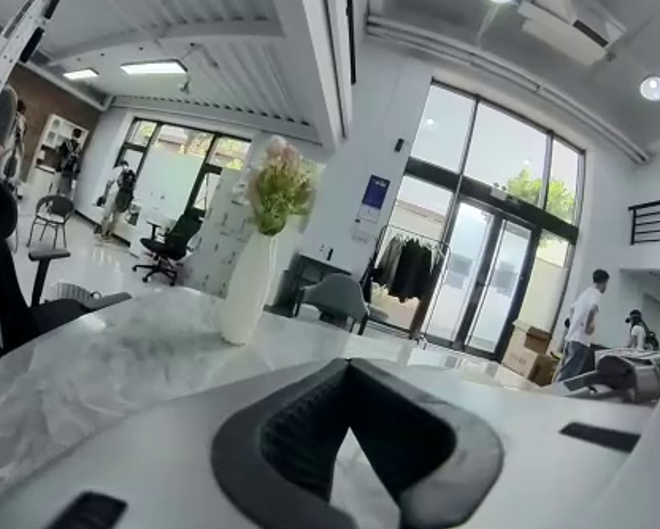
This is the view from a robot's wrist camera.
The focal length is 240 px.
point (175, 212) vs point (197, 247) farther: point (175, 212)
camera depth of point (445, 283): 3.55 metres
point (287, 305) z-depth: 3.29 metres
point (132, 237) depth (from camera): 3.52 metres
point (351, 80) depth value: 3.21 metres
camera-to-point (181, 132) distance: 4.03 metres
